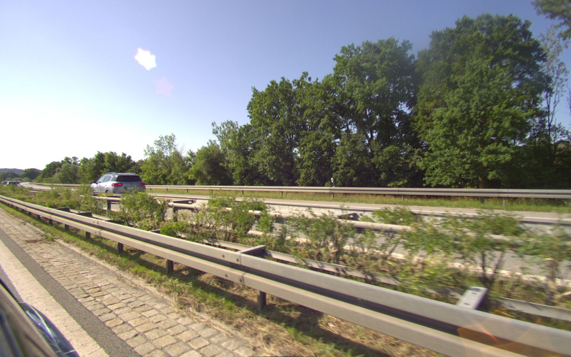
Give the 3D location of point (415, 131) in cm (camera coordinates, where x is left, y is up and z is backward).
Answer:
(-1632, 537, -3591)

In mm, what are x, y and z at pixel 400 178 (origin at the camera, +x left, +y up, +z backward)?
(-14127, -49, -35241)

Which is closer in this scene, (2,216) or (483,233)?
(483,233)

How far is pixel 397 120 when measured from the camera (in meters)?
44.1

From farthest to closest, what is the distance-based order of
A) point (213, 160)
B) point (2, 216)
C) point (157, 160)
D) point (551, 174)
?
point (157, 160), point (213, 160), point (551, 174), point (2, 216)

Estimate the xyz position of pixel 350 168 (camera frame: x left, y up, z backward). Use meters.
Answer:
(-8.81, 1.08, -37.56)

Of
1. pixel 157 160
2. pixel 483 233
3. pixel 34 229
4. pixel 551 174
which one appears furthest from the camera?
pixel 157 160

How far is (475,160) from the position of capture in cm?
2198

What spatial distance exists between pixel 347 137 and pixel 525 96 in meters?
17.7

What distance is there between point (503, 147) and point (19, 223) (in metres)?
27.6

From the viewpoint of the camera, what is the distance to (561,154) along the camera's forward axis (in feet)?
121

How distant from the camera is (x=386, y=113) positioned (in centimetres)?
3536

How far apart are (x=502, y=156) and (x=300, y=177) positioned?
2843 cm

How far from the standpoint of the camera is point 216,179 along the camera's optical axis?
58683mm

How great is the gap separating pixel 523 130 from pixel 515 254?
2754cm

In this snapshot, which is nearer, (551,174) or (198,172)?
(551,174)

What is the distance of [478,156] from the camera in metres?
22.0

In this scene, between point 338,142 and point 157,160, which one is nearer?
point 338,142

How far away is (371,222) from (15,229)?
11.7m

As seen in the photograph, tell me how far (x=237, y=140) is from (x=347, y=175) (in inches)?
991

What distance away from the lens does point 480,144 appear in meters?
26.6

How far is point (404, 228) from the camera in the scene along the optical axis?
303cm

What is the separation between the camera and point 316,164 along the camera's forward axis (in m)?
41.9
